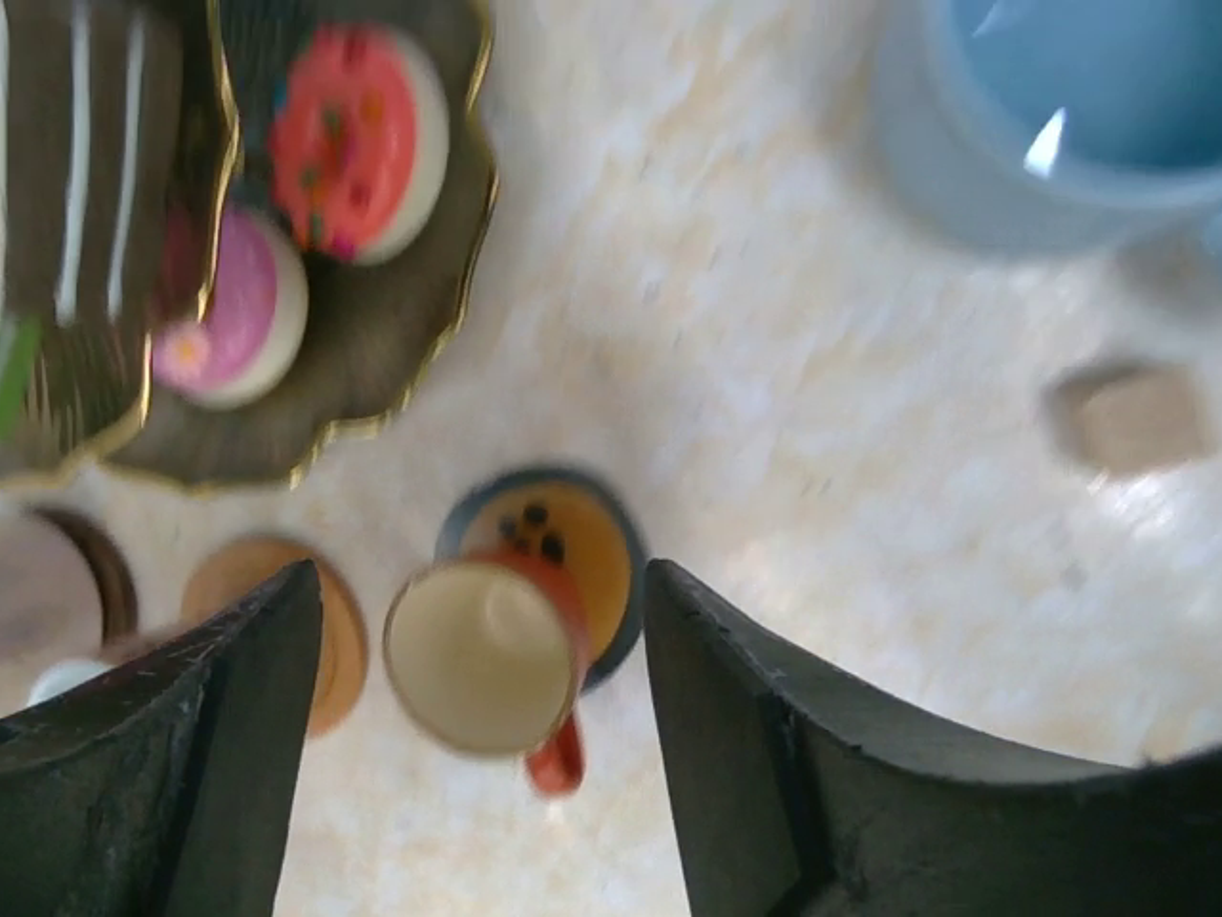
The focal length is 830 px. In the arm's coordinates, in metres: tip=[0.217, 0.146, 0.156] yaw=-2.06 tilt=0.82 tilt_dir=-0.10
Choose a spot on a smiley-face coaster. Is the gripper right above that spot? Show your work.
Smiley-face coaster: pixel (547, 511)
Where the gripper would land: (651, 472)
Gap right in the image ≈ -0.037 m
Gap up in the image ≈ -0.016 m
Image right, in the arm's axes = (cos(yaw), sin(yaw)) = (cos(-2.06), sin(-2.06)) = (-0.470, -0.883)
Image up, in the arm's axes = (-sin(yaw), cos(yaw)) = (0.883, -0.470)
Move = gap right × image right + gap up × image up = -0.037 × (-0.470, -0.883) + (-0.016) × (0.883, -0.470) = (0.003, 0.040) m
Goal = tip + move = (0.217, 0.146) + (0.003, 0.040) = (0.220, 0.186) m
Distance to move = √(0.003² + 0.040²) = 0.040 m
Lined up (within 0.02 m)? 0.040 ≥ 0.02, so no
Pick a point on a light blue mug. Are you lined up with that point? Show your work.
Light blue mug: pixel (1085, 119)
Where the gripper would land: (651, 472)
Gap right in the image ≈ 0.119 m
Gap up in the image ≈ 0.105 m
Image right, in the arm's axes = (cos(yaw), sin(yaw)) = (cos(-2.06), sin(-2.06)) = (-0.470, -0.883)
Image up, in the arm's axes = (-sin(yaw), cos(yaw)) = (0.883, -0.470)
Move = gap right × image right + gap up × image up = 0.119 × (-0.470, -0.883) + 0.105 × (0.883, -0.470) = (0.037, -0.154) m
Goal = tip + move = (0.217, 0.146) + (0.037, -0.154) = (0.254, -0.008) m
Distance to move = √(0.037² + (-0.154)²) = 0.158 m
Lined up (within 0.02 m)? 0.158 ≥ 0.02, so no
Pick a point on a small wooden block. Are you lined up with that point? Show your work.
Small wooden block: pixel (1137, 428)
Where the gripper would land: (651, 472)
Gap right in the image ≈ 0.134 m
Gap up in the image ≈ 0.021 m
Image right, in the arm's axes = (cos(yaw), sin(yaw)) = (cos(-2.06), sin(-2.06)) = (-0.470, -0.883)
Image up, in the arm's axes = (-sin(yaw), cos(yaw)) = (0.883, -0.470)
Move = gap right × image right + gap up × image up = 0.134 × (-0.470, -0.883) + 0.021 × (0.883, -0.470) = (-0.044, -0.128) m
Goal = tip + move = (0.217, 0.146) + (-0.044, -0.128) = (0.173, 0.018) m
Distance to move = √((-0.044)² + (-0.128)²) = 0.135 m
Lined up (within 0.02 m)? 0.135 ≥ 0.02, so no
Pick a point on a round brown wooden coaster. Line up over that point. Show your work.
Round brown wooden coaster: pixel (252, 558)
Where the gripper would land: (651, 472)
Gap right in the image ≈ -0.163 m
Gap up in the image ≈ -0.045 m
Image right, in the arm's axes = (cos(yaw), sin(yaw)) = (cos(-2.06), sin(-2.06)) = (-0.470, -0.883)
Image up, in the arm's axes = (-sin(yaw), cos(yaw)) = (0.883, -0.470)
Move = gap right × image right + gap up × image up = -0.163 × (-0.470, -0.883) + (-0.045) × (0.883, -0.470) = (0.037, 0.165) m
Goal = tip + move = (0.217, 0.146) + (0.037, 0.165) = (0.254, 0.311) m
Distance to move = √(0.037² + 0.165²) = 0.169 m
Lined up already (within 0.02 m)? 0.169 ≥ 0.02, so no
